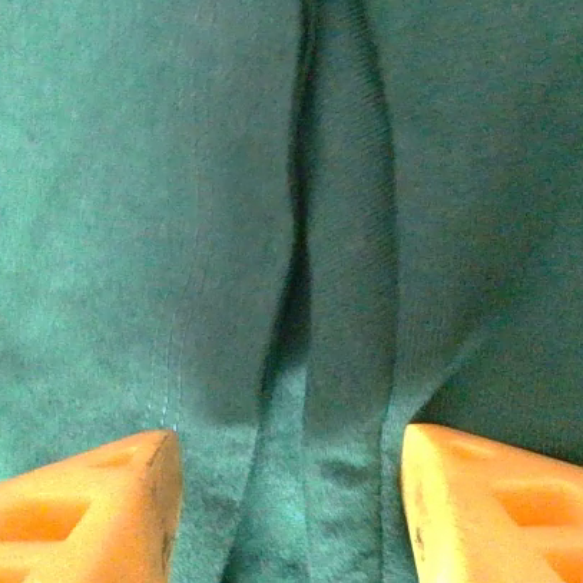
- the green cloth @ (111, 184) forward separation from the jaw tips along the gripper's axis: 33 mm
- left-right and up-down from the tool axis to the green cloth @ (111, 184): Left 35 mm / up 36 mm
